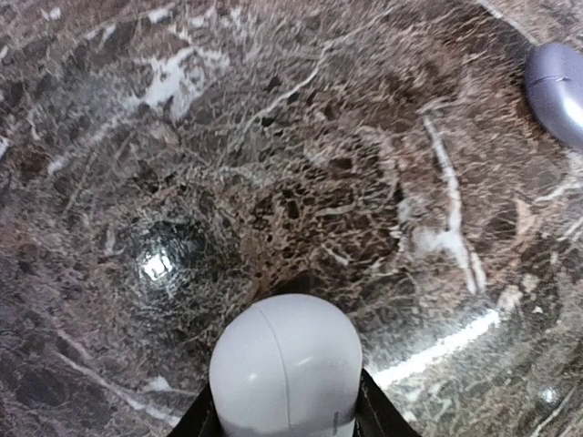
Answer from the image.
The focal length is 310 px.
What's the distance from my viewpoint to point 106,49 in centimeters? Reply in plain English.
Somewhere near 10.0 cm.

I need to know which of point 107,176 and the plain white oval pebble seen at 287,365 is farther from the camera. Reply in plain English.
Probably point 107,176.

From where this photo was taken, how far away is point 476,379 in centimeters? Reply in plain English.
Estimated at 10.5 cm.

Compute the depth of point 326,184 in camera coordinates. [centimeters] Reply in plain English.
Its depth is about 10.3 cm.

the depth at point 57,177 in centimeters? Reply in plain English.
Around 9.9 cm.

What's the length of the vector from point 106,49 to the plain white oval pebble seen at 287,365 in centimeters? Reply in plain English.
Estimated: 13.0 cm.

